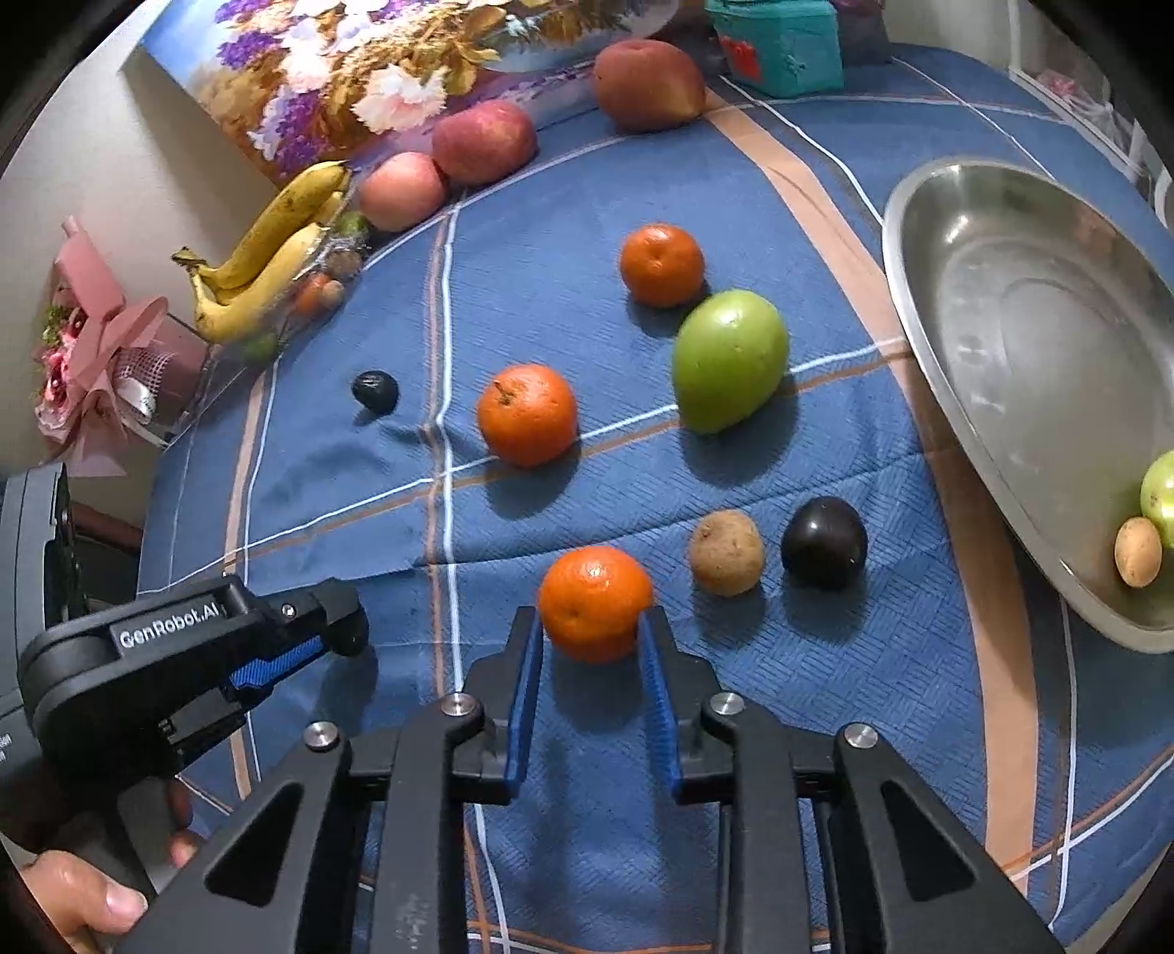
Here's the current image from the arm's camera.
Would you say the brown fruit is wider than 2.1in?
no
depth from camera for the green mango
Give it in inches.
5.2in
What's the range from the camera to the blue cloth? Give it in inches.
4.7in
